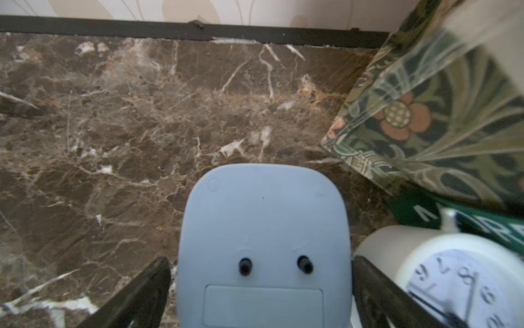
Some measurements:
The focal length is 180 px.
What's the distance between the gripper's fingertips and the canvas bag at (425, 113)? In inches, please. 4.0
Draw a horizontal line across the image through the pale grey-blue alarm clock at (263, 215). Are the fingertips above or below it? Below
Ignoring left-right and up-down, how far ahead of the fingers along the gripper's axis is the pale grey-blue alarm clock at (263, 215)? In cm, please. 1.1
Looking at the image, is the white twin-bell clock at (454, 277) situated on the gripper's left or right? right
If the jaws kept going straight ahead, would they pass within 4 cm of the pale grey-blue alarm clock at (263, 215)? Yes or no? Yes
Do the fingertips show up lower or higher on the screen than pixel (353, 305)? Higher
